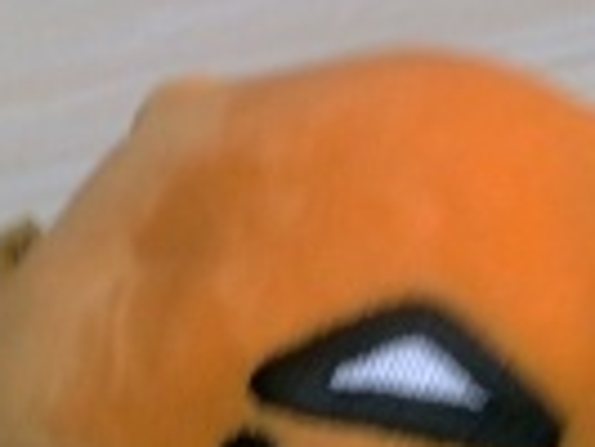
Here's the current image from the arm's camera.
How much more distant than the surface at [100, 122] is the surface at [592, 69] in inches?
Estimated 2.3 inches.
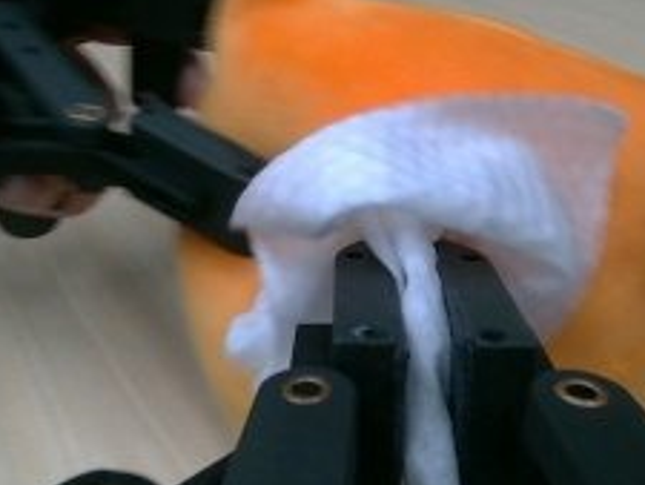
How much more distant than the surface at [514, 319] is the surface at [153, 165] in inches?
Estimated 2.3 inches.
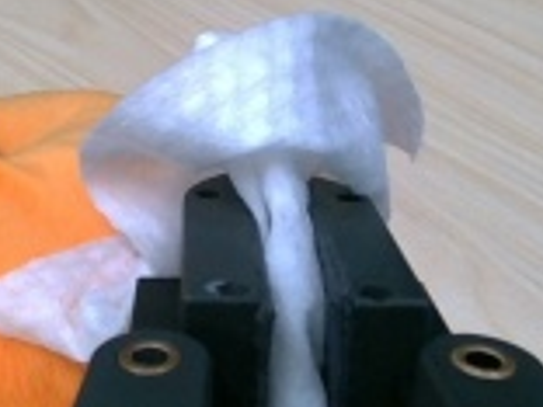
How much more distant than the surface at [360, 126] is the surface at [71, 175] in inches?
Estimated 0.9 inches.
